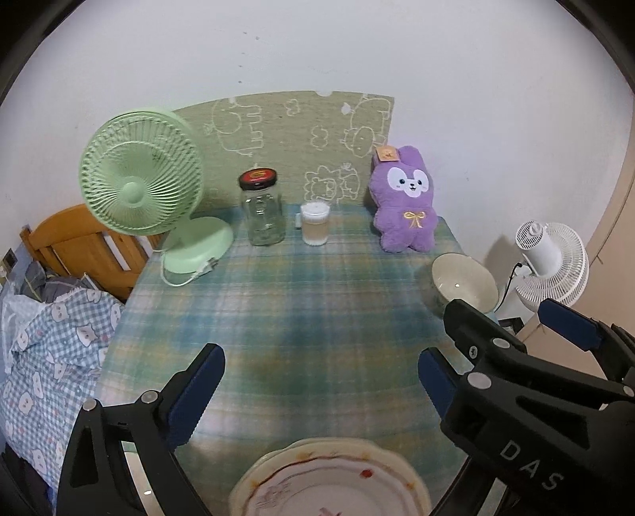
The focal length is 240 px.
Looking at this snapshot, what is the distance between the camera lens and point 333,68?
0.33 meters

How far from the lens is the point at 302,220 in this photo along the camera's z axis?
447 millimetres

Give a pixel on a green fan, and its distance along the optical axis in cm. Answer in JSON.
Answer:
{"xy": [147, 191], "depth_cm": 25.3}

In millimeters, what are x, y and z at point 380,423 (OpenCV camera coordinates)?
(75, 181, 255)

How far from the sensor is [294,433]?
24.9cm

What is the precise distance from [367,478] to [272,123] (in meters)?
0.57

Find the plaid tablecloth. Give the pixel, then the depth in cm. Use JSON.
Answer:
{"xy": [318, 302], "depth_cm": 38.4}

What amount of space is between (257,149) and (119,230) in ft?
1.04

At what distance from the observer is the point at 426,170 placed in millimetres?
437

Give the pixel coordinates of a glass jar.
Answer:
(264, 214)

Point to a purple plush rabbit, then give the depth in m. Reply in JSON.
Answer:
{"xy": [405, 203], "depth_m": 0.419}

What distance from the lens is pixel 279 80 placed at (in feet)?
1.12

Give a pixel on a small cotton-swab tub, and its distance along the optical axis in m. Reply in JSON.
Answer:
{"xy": [316, 224], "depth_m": 0.439}

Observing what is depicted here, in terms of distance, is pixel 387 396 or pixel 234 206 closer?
pixel 387 396

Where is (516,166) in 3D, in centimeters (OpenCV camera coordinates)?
(52.5, -29.6, 44.2)

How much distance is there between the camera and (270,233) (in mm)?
453

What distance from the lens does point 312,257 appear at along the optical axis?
0.45 meters

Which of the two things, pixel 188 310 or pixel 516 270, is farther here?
pixel 516 270

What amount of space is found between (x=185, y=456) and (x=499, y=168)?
85.0 cm

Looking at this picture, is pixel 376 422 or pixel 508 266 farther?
pixel 508 266

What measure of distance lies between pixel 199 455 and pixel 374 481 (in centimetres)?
20.9

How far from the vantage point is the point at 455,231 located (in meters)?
0.61
